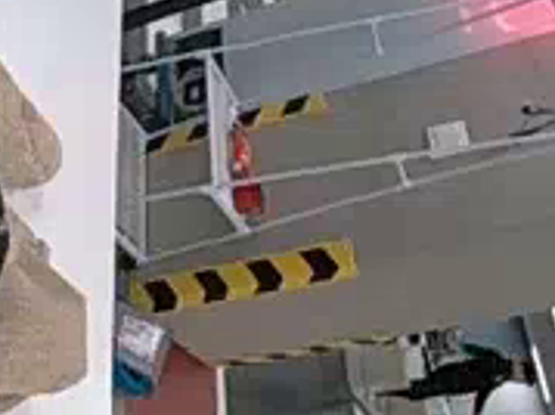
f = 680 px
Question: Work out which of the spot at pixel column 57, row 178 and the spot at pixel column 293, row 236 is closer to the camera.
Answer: The spot at pixel column 57, row 178.

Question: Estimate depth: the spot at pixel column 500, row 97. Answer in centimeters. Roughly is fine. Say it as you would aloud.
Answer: Two hundred twenty-five centimetres.

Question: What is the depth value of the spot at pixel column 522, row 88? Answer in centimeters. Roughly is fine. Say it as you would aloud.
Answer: Two hundred twenty-four centimetres.

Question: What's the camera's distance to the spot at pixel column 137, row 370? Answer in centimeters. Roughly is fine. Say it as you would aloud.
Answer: Two hundred five centimetres.

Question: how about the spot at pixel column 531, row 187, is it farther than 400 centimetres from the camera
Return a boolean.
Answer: False

